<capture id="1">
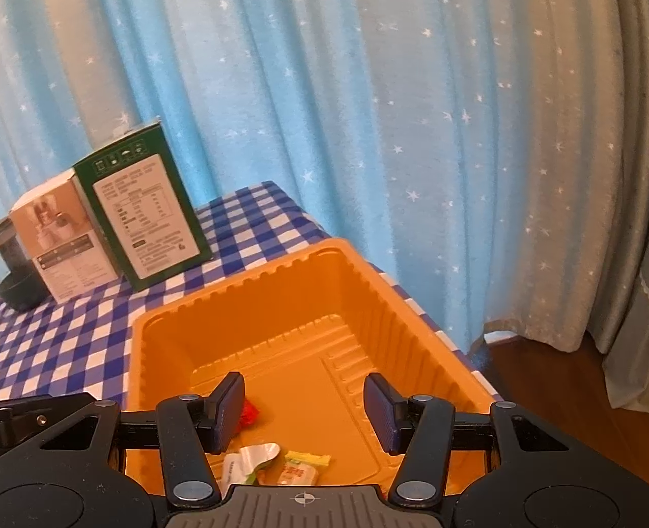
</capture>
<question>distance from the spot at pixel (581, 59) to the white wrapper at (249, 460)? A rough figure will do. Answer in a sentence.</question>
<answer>Measured point to point, the spot at pixel (581, 59) and the white wrapper at (249, 460) are 992 mm apart.</answer>
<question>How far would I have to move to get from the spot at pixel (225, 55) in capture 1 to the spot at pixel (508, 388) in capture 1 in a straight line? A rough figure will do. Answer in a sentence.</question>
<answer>The distance from the spot at pixel (225, 55) in capture 1 to the spot at pixel (508, 388) in capture 1 is 1169 mm.</answer>
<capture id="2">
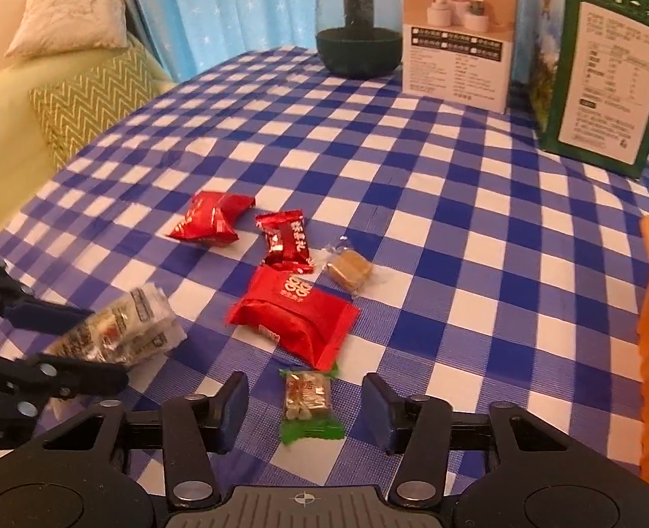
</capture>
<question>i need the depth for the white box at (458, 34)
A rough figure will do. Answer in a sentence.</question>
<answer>By my estimate, the white box at (458, 34) is 356 mm from the camera.</answer>
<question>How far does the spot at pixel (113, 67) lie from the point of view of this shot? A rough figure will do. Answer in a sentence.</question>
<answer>Relative to the camera, the spot at pixel (113, 67) sits at a depth of 942 mm.</answer>
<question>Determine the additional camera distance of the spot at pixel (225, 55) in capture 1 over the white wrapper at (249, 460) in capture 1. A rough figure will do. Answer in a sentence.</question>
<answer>Measured from the camera, the spot at pixel (225, 55) in capture 1 sits behind the white wrapper at (249, 460) in capture 1 by 385 mm.</answer>
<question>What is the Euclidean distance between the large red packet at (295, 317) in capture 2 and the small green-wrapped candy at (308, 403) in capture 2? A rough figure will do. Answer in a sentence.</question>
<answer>The segment joining the large red packet at (295, 317) in capture 2 and the small green-wrapped candy at (308, 403) in capture 2 has a length of 46 mm.</answer>
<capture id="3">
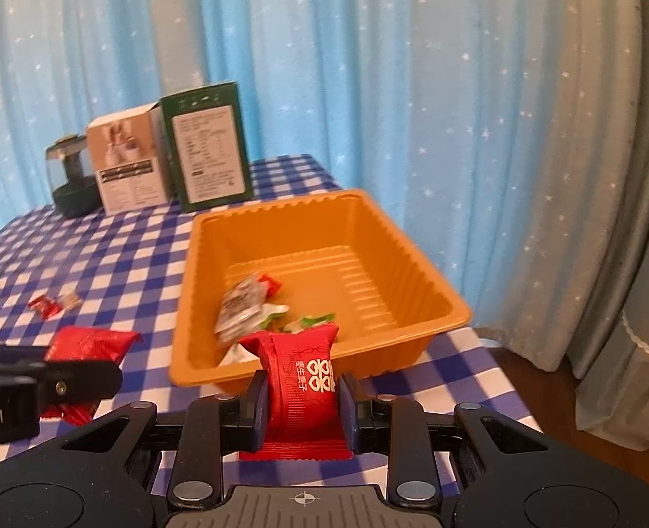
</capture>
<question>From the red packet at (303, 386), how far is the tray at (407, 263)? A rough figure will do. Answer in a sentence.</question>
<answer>Measured point to point, the red packet at (303, 386) and the tray at (407, 263) are 227 mm apart.</answer>
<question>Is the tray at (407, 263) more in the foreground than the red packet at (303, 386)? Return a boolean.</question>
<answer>false</answer>
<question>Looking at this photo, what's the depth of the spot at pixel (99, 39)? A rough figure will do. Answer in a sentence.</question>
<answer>The distance from the camera to the spot at pixel (99, 39) is 712 mm.</answer>
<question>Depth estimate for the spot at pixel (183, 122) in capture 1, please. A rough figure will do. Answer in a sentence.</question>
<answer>Along the camera's viewing axis, the spot at pixel (183, 122) in capture 1 is 717 mm out.</answer>
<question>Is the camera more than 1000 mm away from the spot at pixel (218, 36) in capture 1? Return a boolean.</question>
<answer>false</answer>
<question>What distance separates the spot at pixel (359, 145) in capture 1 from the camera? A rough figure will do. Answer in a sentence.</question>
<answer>From the lens, the spot at pixel (359, 145) in capture 1 is about 765 mm away.</answer>
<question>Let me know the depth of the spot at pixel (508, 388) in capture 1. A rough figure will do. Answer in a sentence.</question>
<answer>The distance between the lens and the spot at pixel (508, 388) in capture 1 is 1059 mm.</answer>
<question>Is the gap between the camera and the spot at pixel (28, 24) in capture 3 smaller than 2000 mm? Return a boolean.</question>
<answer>true</answer>
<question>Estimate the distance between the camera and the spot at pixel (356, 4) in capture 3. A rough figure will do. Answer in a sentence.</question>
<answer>From the lens, the spot at pixel (356, 4) in capture 3 is about 719 mm away.</answer>
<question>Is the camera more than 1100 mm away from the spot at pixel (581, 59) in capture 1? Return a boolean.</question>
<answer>false</answer>
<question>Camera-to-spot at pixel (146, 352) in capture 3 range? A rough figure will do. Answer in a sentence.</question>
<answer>The depth at the spot at pixel (146, 352) in capture 3 is 333 mm.</answer>
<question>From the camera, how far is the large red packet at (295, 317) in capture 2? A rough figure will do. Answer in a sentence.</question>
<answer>The depth of the large red packet at (295, 317) in capture 2 is 192 mm.</answer>
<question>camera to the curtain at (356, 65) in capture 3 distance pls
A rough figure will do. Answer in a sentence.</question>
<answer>The estimated depth of the curtain at (356, 65) in capture 3 from the camera is 810 mm.</answer>
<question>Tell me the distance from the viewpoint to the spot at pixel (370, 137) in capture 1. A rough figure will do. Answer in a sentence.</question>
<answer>The spot at pixel (370, 137) in capture 1 appears at a camera distance of 760 mm.</answer>
